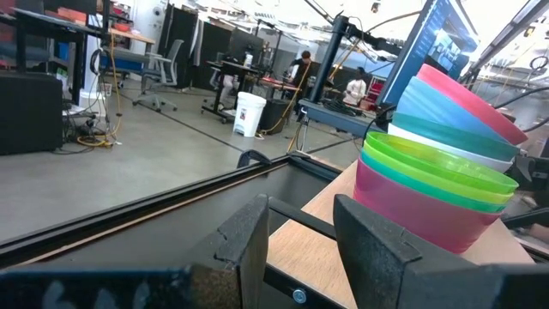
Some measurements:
What is the distance between point [227, 152] and point [309, 26], measured point to point? [metres] Answer: about 3.5 meters
What is the distance between point [64, 97] and point [108, 145], measured point to point? [metres] Answer: about 1.0 meters
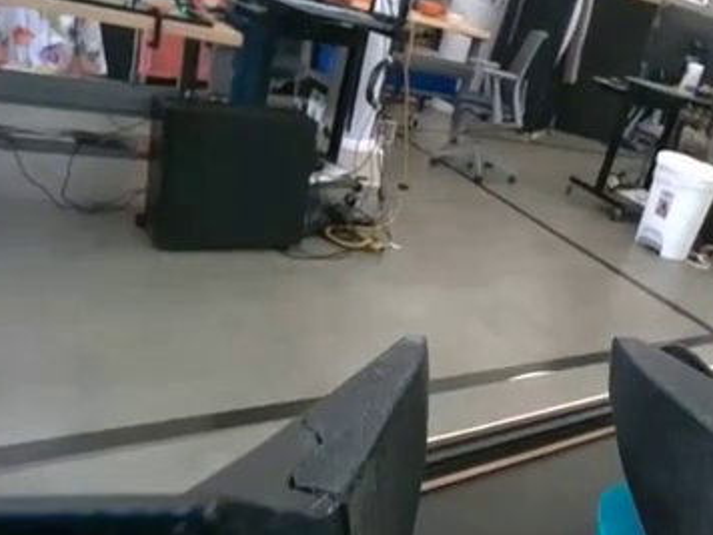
What is the distance between point [121, 249] and point [487, 53], measured point to point? [metres] Answer: about 3.6 meters
What is the distance between point [211, 433] and point [257, 233], measured point to point? [metres] Answer: about 1.3 meters
